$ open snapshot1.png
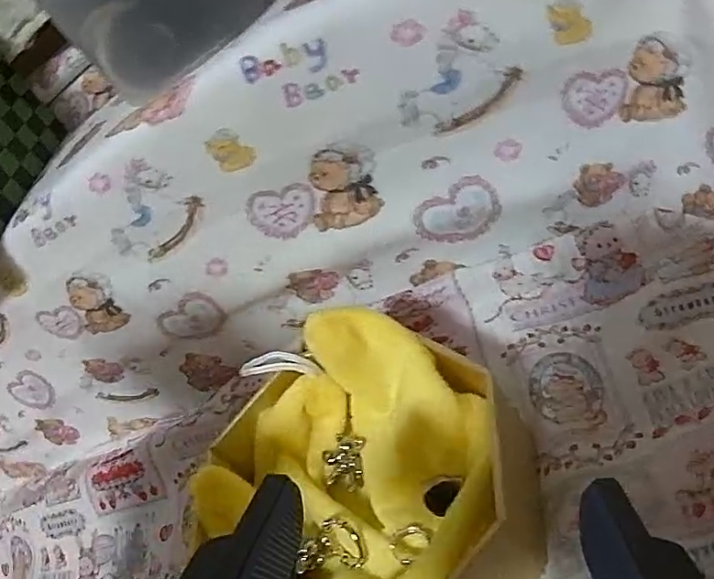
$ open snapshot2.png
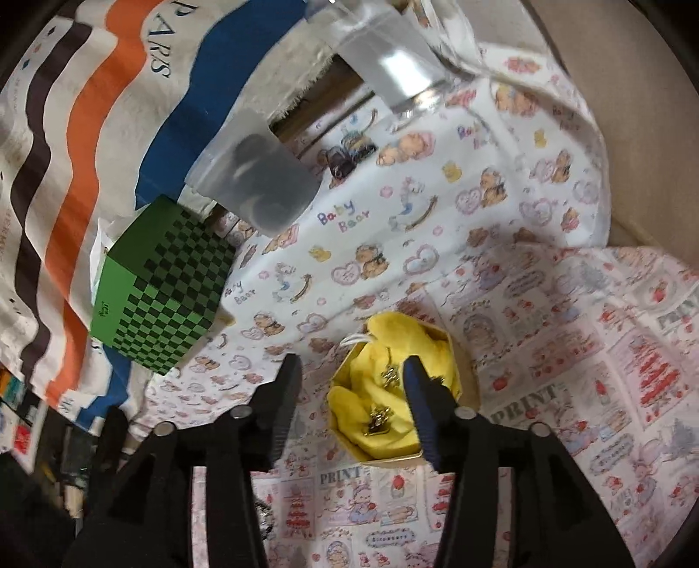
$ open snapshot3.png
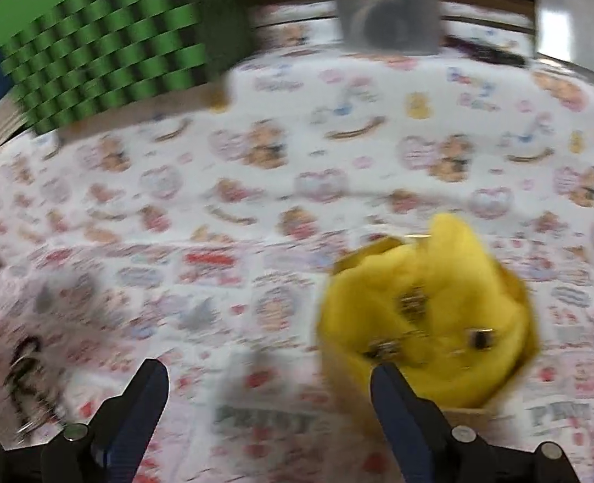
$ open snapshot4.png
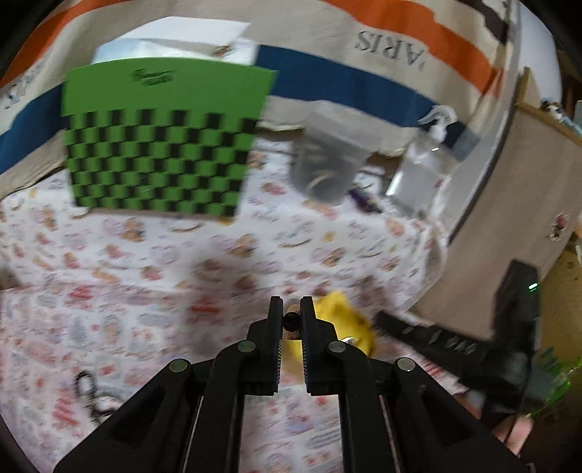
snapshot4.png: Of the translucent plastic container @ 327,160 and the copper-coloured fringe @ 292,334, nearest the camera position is the copper-coloured fringe.
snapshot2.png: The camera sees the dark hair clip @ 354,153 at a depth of 20.5 cm.
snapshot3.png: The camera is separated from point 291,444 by 14.5 cm.
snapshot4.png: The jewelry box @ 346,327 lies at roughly 28.3 cm from the camera.
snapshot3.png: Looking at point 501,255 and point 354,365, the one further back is point 501,255.
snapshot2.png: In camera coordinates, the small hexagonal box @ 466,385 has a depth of 16.3 cm.
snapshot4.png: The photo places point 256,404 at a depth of 19.4 cm.
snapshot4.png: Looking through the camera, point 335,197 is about 27.8 cm away.
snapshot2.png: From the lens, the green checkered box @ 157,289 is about 20.7 cm away.
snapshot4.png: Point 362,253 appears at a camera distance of 32.7 cm.
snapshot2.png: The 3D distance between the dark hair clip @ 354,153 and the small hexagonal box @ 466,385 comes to 20.0 cm.
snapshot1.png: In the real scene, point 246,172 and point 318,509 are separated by 13.0 cm, point to point.
